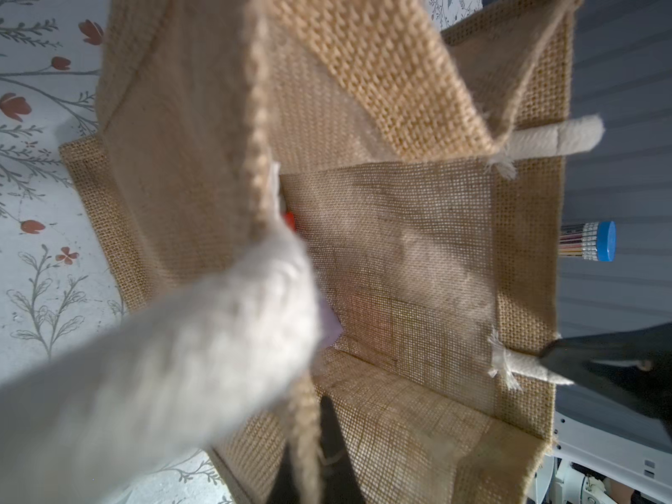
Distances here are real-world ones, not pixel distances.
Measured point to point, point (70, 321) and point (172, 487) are 17 cm apart.
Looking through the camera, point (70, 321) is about 20 cm away.
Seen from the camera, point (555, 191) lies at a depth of 14 cm.
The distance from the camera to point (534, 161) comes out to 14 cm.
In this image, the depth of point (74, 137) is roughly 19 cm.
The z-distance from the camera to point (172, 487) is 25 cm.
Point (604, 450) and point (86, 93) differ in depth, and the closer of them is point (86, 93).
